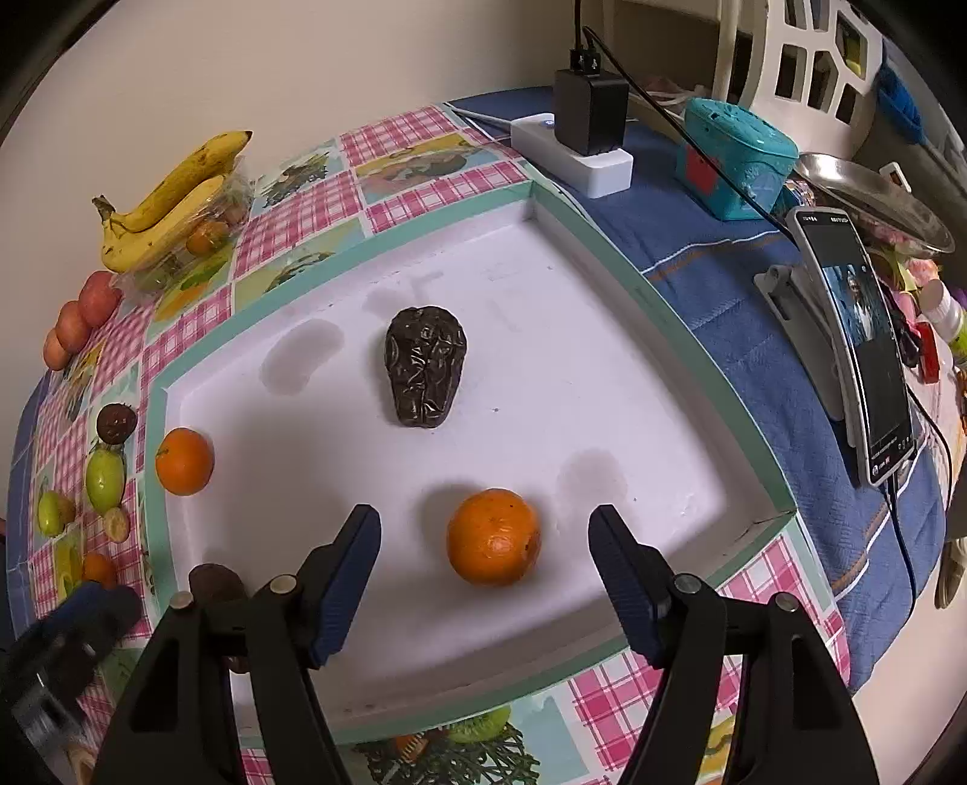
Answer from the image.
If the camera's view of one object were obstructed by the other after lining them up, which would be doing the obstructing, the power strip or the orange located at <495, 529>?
The orange
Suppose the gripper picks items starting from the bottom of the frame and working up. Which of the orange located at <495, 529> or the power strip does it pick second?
The power strip
